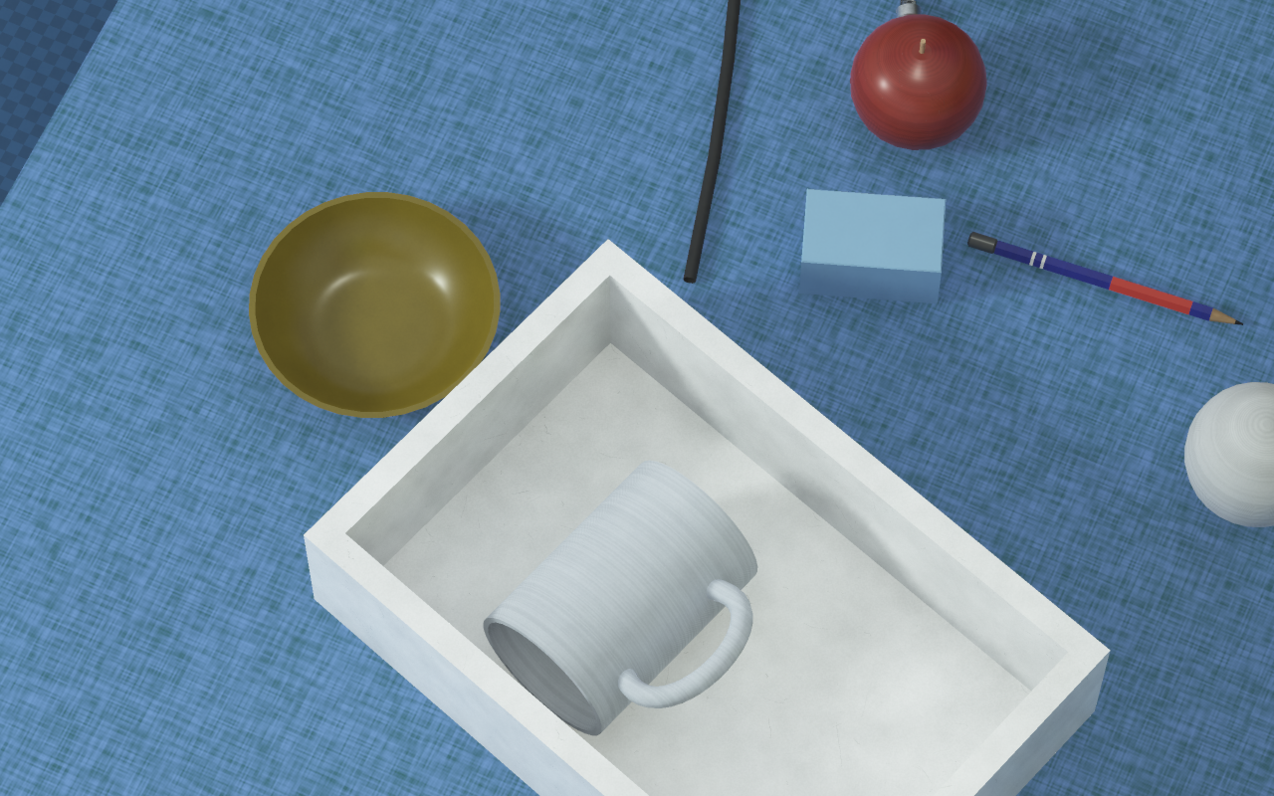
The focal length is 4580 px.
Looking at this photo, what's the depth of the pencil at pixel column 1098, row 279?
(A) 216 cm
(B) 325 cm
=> (A)
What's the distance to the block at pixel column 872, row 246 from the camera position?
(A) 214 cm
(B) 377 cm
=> (A)
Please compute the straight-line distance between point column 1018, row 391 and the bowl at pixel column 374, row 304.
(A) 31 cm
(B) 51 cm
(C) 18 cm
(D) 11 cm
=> (A)
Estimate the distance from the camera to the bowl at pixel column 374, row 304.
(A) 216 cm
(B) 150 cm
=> (A)
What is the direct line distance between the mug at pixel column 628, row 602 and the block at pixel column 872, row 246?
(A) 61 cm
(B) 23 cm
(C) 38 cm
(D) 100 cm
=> (B)
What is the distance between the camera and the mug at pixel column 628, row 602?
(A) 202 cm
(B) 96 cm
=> (A)
